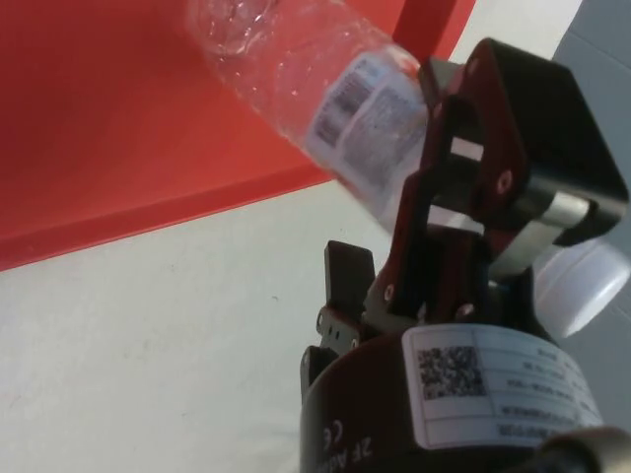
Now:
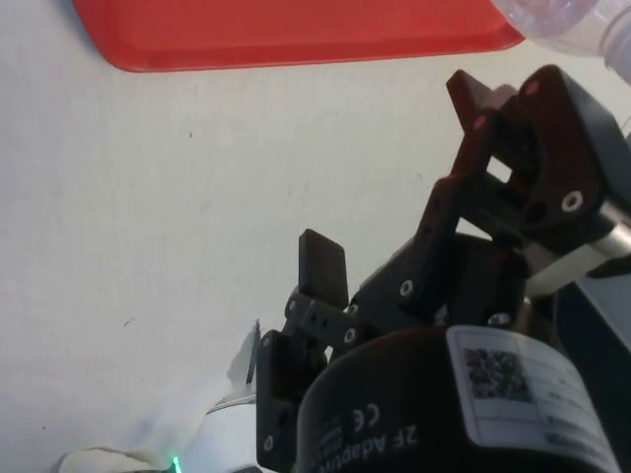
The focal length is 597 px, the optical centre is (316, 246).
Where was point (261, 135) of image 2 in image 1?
[75, 316]
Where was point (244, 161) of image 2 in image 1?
[55, 347]
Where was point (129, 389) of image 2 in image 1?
out of view
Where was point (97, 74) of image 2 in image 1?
out of view
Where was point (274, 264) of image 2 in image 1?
[113, 431]
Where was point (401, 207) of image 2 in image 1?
[256, 334]
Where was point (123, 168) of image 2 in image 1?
out of view
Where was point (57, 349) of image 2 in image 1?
out of view
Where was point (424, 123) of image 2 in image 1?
[271, 256]
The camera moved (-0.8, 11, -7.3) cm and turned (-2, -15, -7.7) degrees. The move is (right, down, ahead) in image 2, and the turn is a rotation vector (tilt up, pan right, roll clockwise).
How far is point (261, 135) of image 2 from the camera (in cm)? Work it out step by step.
In image 1: (75, 316)
Lens distortion: small
With the camera's turn undone = (75, 316) rotated by (2, 15, 7.7) degrees = (238, 270)
Disparity in y = 270 − 135 = 135 px
Pixels from centre = 270 − 246 = 24 px
Depth = (focal length × move down − pixels from centre × move ahead) / disparity = (597 × 11 − 24 × (-7.3)) / 135 = (6567 − (-175.2)) / 135 = 6742.2 / 135 = 49.9 cm
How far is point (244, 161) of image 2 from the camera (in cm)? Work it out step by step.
In image 1: (55, 347)
Lens distortion: small
With the camera's turn undone = (55, 347) rotated by (2, 15, 7.7) degrees = (217, 296)
Disparity in y = 296 − 161 = 135 px
Pixels from centre = 296 − 246 = 50 px
Depth = (focal length × move down − pixels from centre × move ahead) / disparity = (597 × 11 − 50 × (-7.3)) / 135 = (6567 − (-365)) / 135 = 6932 / 135 = 51.3 cm
